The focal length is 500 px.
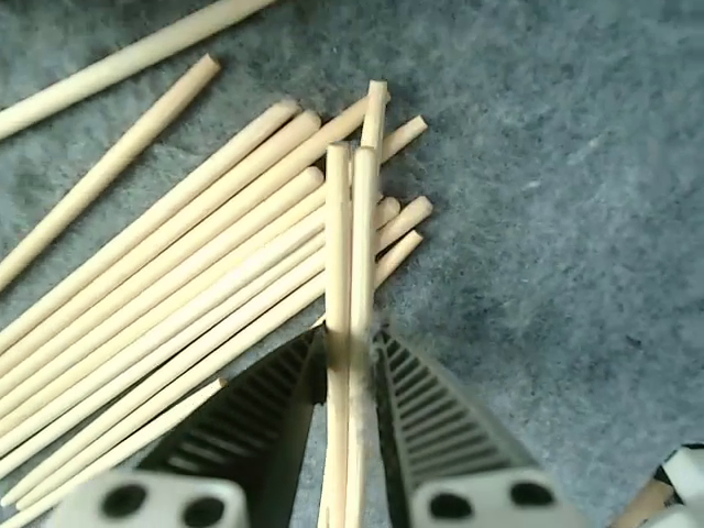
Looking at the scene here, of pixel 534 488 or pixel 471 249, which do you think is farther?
pixel 471 249

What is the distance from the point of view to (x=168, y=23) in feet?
0.394

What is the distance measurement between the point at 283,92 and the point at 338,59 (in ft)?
0.052

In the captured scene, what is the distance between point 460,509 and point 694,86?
112 mm

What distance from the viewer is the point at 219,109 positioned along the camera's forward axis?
128mm

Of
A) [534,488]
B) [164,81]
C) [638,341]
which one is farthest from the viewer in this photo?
[638,341]

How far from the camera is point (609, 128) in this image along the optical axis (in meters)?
0.124

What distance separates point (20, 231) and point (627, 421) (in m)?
0.196

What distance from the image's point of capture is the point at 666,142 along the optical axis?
125 millimetres

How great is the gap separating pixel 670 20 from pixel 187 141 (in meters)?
0.120

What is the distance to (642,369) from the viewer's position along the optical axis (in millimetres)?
151

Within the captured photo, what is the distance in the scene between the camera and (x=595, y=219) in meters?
0.134

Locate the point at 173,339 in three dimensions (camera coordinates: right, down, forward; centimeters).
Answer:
(-5.6, 2.4, 15.6)

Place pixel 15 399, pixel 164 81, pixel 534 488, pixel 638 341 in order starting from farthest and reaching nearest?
pixel 15 399 > pixel 638 341 > pixel 164 81 > pixel 534 488

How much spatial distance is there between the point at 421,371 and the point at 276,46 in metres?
0.084

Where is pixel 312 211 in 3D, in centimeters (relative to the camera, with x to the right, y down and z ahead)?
(-1.1, -1.4, 13.5)

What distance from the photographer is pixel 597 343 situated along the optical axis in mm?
149

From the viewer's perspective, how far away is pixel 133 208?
0.464 ft

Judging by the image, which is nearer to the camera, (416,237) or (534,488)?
(534,488)

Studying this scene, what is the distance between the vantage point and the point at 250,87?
4.93 inches

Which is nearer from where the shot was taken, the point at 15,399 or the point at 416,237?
the point at 416,237

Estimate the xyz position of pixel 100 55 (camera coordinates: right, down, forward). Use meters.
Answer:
(-0.063, -0.052, 0.124)
